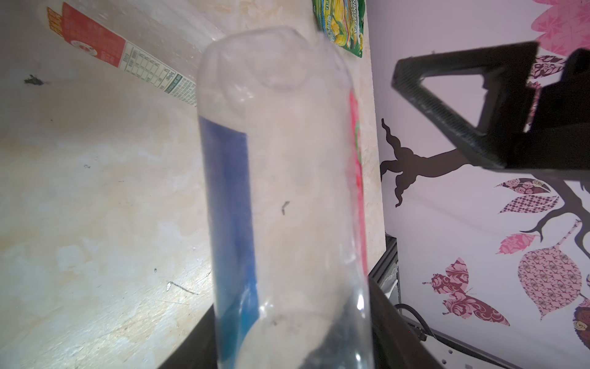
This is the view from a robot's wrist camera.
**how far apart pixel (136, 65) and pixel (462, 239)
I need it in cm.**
72.0

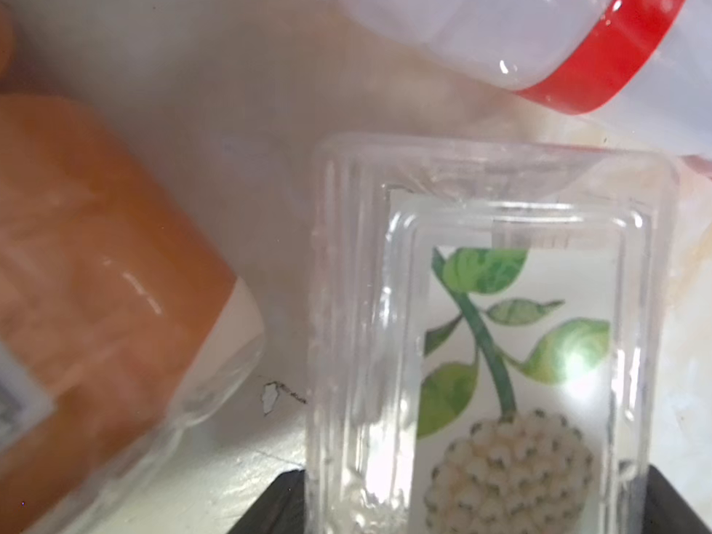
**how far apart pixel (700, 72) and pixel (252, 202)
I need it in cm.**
9.8

